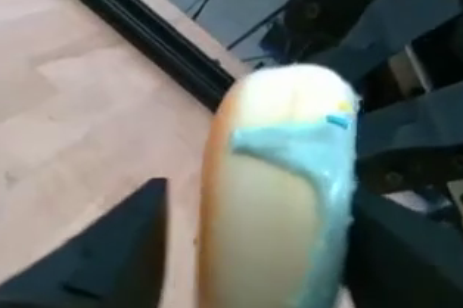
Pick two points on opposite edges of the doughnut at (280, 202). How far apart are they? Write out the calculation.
Real span ~ 2.6 cm
Edges: (201, 213), (351, 222)
Span in pixels = sqrt((351 - 201)**2 + (222 - 213)**2) = 150 px
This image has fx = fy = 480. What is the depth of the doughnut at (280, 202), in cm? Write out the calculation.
Depth = focal length * real span / span in pixels = 480 * 2.6 / 150 = 8.3 cm
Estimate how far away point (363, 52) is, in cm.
13.7
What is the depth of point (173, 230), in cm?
38.6
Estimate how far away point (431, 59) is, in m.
0.155
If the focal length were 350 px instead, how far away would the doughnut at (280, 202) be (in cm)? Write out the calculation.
Depth = focal length * real span / span in pixels = 350 * 2.6 / 150 = 6.1 cm
